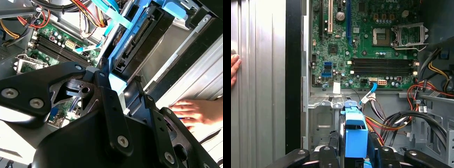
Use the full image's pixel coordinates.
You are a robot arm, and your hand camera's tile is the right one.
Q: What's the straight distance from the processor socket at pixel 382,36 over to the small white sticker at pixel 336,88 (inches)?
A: Approximately 6.5 inches.
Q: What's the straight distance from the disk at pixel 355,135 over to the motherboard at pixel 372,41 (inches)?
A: Approximately 10.0 inches.
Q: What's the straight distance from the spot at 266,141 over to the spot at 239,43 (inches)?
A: Approximately 9.5 inches.
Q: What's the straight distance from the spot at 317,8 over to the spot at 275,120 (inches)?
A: Approximately 10.8 inches.
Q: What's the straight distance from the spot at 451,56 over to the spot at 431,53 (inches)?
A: Approximately 2.1 inches.
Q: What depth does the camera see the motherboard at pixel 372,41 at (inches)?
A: The depth is 13.3 inches.
